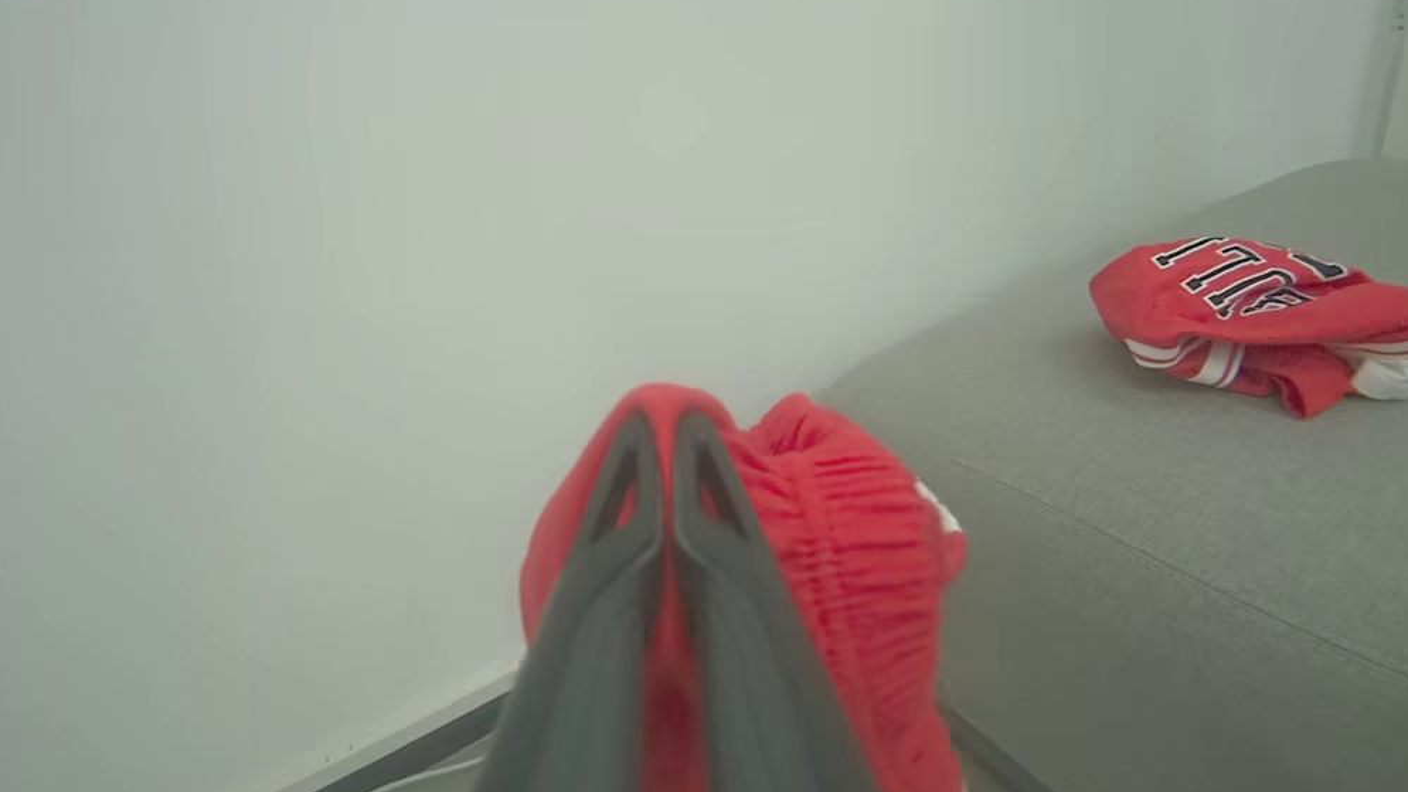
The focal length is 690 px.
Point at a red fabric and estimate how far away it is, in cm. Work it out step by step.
Pixel: (1261, 320)
Endpoints: (1249, 392), (1287, 250)
Size in pixels = √((1287 - 1249)² + (392 - 250)²) = 147 px
Real size ≈ 10.6 cm
Distance = focal length · real size / size in pixels = 690 · 10.6 / 147 = 49.8 cm
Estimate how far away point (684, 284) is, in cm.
71.4
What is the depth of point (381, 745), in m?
0.71
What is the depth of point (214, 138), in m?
0.47
